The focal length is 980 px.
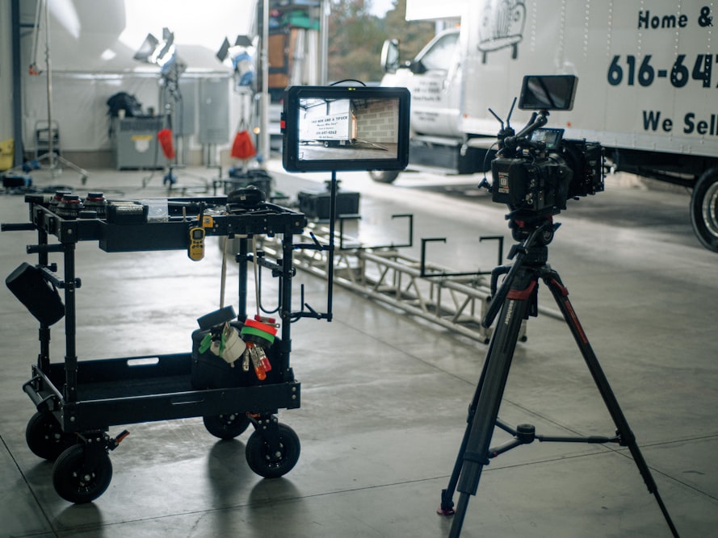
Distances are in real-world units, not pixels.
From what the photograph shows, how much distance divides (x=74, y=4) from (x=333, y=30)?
15587 mm

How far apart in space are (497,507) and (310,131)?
6.35 ft

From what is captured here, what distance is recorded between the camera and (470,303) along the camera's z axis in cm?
856

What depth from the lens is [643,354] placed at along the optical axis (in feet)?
22.9

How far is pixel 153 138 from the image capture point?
735 inches

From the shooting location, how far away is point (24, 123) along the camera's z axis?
18.3 metres

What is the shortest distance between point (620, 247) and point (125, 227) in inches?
328

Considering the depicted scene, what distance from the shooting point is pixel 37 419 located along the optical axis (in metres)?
4.66

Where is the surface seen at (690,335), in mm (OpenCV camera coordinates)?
(2539, 506, 7510)

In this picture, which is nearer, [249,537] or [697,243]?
[249,537]

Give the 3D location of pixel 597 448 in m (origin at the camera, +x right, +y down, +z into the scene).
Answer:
(1.25, 0.94, 5.13)

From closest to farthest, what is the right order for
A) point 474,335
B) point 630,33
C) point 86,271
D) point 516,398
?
point 516,398, point 474,335, point 86,271, point 630,33

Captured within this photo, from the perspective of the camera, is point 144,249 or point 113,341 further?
point 113,341

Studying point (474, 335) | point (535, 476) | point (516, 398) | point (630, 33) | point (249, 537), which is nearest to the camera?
point (249, 537)

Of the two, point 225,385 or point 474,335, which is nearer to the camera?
point 225,385

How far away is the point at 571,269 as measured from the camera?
10.1m

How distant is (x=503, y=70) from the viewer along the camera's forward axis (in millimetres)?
13694

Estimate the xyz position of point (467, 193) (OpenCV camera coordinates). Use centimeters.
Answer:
(182, -127, 1653)

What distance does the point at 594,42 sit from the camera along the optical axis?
11911 millimetres

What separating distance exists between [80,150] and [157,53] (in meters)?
3.63

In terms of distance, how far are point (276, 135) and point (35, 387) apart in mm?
19741

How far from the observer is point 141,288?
28.4 ft

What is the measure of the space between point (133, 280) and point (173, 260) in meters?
1.00
